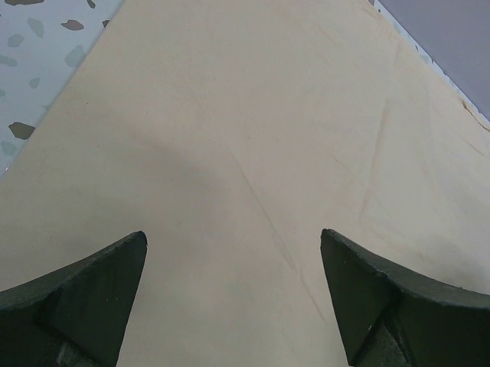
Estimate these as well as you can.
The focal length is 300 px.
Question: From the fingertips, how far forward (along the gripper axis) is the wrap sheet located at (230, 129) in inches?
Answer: approx. 5.5 inches

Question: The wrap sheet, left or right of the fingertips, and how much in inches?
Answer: left 0.3 inches

